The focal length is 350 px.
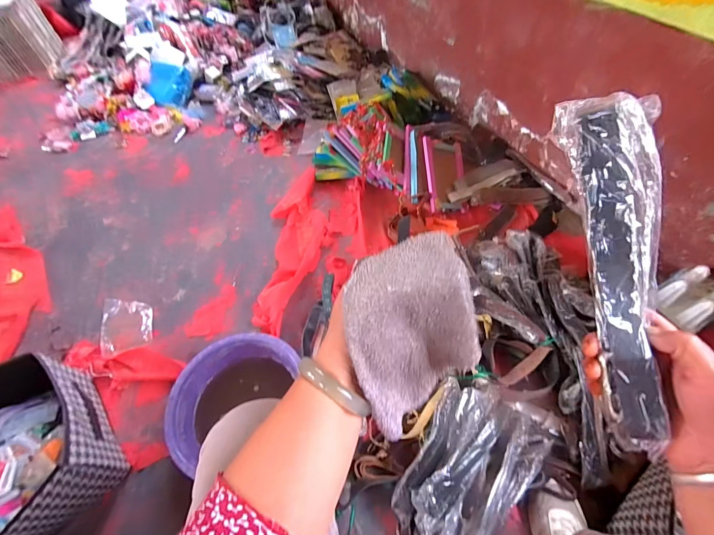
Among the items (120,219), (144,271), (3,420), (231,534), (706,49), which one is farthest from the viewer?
(120,219)

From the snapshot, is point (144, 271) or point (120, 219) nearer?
point (144, 271)

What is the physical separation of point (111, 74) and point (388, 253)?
193.6 cm

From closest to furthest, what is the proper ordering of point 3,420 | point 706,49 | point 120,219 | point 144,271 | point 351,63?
point 706,49 → point 3,420 → point 144,271 → point 120,219 → point 351,63

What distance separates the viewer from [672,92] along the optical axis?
74.9 centimetres

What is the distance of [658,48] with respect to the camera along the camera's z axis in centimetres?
72.9

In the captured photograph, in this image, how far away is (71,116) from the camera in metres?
1.548

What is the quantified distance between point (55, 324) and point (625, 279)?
126.3cm

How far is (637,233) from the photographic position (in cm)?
29.1

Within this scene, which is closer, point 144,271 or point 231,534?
point 231,534

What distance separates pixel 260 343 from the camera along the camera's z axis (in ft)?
2.727

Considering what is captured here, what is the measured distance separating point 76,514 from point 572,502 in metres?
0.958

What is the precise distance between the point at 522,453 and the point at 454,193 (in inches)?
28.09

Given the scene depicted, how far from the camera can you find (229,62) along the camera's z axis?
169.0 cm

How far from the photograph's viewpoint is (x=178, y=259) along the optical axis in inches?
43.44

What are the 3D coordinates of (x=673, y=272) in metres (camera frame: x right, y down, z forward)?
(0.809, 0.014, 0.904)

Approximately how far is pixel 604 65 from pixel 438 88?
68.4cm

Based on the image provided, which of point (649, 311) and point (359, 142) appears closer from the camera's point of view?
point (649, 311)

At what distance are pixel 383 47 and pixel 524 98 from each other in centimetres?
83.2

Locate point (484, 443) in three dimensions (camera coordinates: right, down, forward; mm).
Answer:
(239, 330, 661)

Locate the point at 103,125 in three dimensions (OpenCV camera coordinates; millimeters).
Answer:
(-1077, -605, 1509)

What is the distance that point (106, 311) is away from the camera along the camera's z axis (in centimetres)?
96.6

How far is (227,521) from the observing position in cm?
25.6
